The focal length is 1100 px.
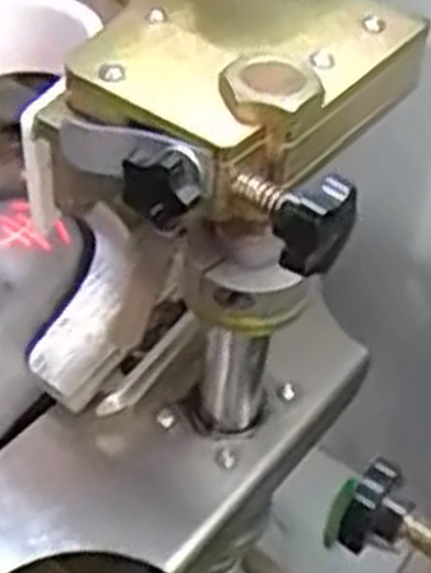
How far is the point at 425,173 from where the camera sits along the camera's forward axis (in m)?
0.568

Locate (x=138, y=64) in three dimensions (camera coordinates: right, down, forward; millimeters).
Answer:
(-29, -84, 412)

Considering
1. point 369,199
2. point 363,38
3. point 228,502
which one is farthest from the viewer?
point 369,199

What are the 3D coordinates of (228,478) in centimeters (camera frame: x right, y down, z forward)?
(0.6, 8.2, 49.2)

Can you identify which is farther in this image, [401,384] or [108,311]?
[401,384]

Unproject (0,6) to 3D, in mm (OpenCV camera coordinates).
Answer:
(-95, -123, 479)

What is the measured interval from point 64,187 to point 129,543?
5.82 inches

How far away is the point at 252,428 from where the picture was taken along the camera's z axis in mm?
514

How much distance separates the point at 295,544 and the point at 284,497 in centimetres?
3.0

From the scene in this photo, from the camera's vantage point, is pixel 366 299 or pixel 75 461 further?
pixel 366 299

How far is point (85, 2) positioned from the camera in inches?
18.96

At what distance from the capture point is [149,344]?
1.686 feet

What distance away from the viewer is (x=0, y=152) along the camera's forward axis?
0.575m

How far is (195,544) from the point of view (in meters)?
0.472

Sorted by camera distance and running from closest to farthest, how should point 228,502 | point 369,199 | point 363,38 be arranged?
point 363,38 < point 228,502 < point 369,199

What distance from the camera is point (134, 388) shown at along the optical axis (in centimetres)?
49.9

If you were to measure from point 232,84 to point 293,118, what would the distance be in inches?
1.00

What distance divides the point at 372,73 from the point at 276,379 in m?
0.162

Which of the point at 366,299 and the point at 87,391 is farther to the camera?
the point at 366,299

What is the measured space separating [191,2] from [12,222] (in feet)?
0.449

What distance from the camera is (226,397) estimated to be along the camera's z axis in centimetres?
50.9

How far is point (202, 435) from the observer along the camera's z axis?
0.509 m

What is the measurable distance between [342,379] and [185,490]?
0.334 ft
